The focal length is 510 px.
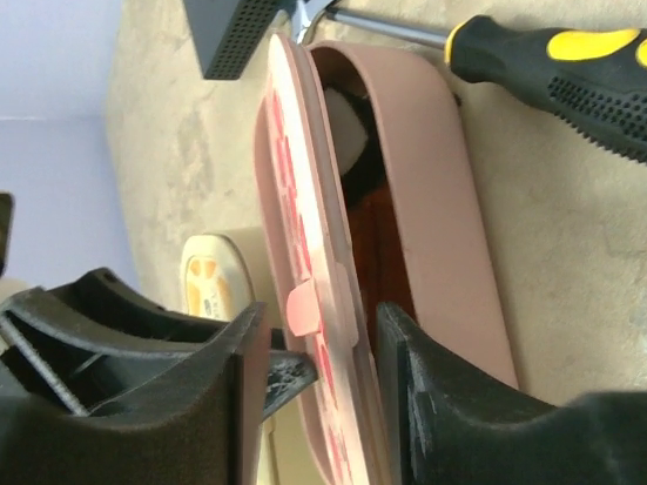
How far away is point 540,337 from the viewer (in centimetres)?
17.3

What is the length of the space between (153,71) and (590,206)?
481 millimetres

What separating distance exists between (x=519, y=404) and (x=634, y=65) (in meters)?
0.083

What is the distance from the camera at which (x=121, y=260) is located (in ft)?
2.508

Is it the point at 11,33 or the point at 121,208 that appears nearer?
the point at 11,33

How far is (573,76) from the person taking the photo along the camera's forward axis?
0.413 feet

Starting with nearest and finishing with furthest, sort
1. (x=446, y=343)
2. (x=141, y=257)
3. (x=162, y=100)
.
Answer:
(x=446, y=343) < (x=162, y=100) < (x=141, y=257)

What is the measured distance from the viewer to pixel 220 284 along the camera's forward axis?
0.945 ft

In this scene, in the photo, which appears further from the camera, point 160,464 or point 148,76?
point 148,76

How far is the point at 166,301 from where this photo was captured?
60.2 centimetres

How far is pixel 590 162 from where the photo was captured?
15.1 centimetres

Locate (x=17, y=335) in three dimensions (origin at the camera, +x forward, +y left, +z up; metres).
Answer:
(0.190, 0.114, -0.035)

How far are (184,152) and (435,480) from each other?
43.3cm

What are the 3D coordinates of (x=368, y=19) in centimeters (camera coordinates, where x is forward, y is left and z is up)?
(21.8, -1.9, 9.6)

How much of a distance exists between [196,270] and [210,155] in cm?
13.4

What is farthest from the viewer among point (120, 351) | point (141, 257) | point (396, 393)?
point (141, 257)

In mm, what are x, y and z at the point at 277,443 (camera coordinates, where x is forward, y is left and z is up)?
(274, 25, -108)

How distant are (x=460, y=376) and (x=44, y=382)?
16.8cm

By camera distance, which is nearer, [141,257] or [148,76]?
[148,76]

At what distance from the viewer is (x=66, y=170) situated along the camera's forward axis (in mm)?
771

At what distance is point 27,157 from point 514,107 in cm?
77.0

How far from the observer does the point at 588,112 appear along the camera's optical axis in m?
0.123

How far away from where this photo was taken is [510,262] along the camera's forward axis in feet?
0.590
